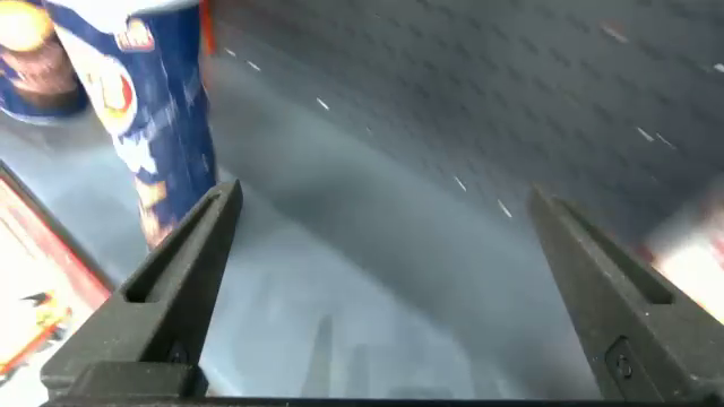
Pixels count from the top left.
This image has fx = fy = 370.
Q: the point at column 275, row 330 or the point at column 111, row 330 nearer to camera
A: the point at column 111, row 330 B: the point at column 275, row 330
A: A
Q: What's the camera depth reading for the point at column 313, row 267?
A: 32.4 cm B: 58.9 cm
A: A
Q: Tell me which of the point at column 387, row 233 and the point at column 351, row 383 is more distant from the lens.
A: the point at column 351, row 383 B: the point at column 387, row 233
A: B
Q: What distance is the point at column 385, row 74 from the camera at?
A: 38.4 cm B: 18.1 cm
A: A
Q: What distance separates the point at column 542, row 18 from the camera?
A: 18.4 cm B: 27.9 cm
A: B
